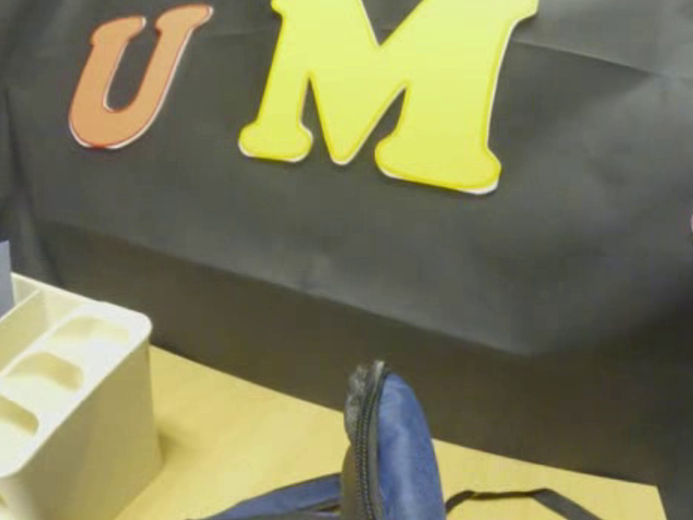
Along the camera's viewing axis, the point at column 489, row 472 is 55.5 centimetres out.
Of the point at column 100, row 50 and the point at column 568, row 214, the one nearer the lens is the point at column 568, row 214.
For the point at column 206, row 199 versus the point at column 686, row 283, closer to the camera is the point at column 686, row 283.
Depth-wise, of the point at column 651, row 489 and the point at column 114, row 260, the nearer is the point at column 651, row 489.
